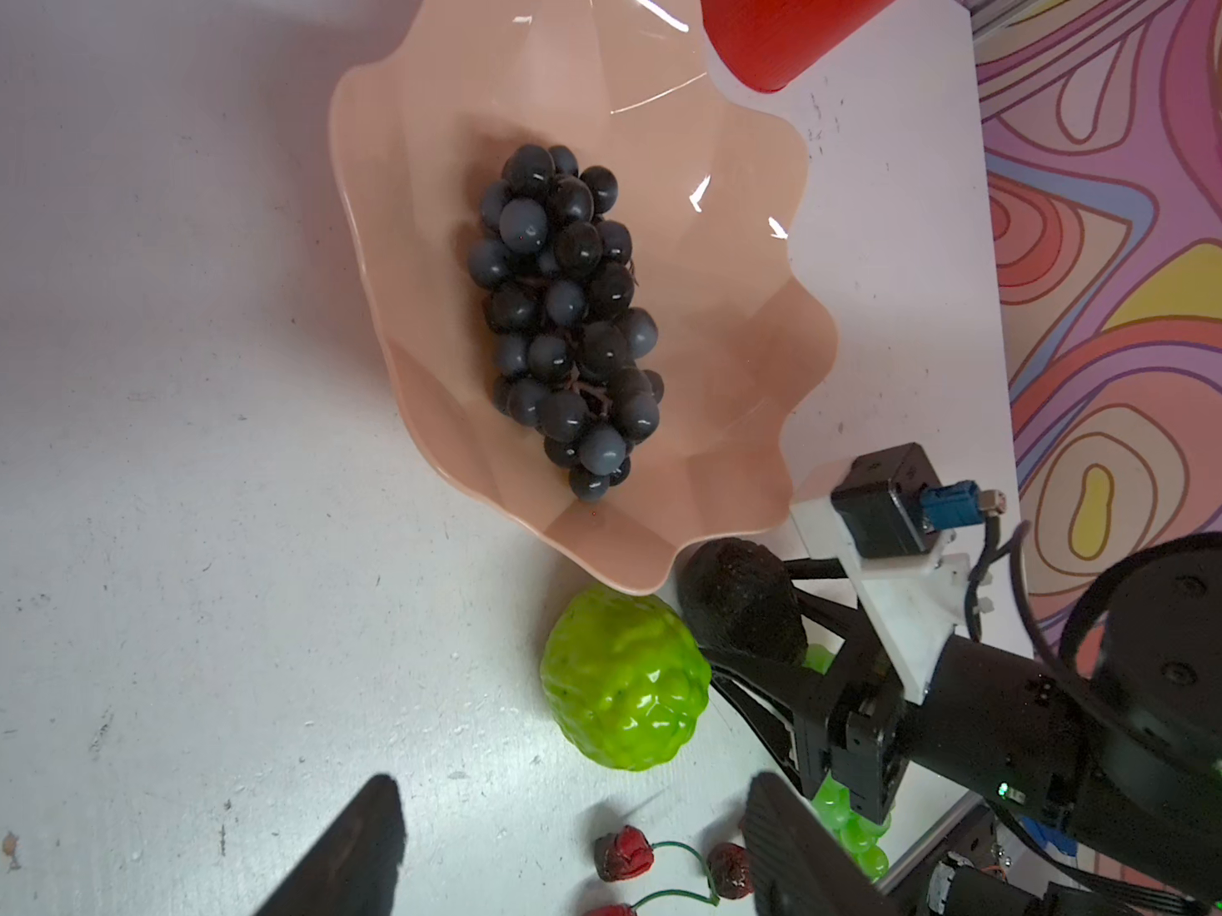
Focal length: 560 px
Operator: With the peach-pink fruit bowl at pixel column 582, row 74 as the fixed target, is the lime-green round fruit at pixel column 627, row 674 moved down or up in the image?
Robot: up
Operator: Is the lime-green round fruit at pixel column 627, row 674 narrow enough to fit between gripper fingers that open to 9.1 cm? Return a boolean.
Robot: true
